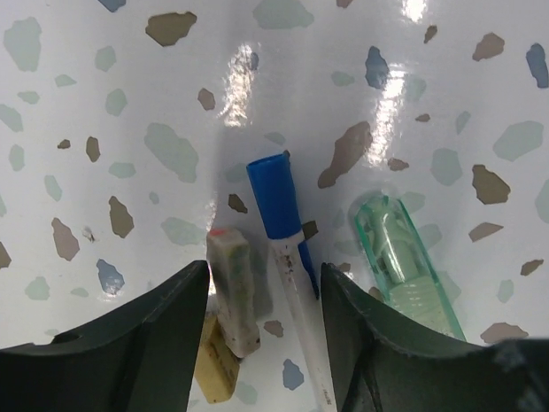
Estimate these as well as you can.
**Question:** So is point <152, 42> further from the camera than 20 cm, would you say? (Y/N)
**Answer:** N

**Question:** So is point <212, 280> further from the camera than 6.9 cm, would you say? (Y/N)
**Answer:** Y

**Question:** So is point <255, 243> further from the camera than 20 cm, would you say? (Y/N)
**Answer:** N

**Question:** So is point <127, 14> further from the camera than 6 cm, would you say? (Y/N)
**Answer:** Y

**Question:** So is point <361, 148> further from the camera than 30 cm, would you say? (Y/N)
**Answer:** N

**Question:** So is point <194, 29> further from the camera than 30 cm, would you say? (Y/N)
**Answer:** N

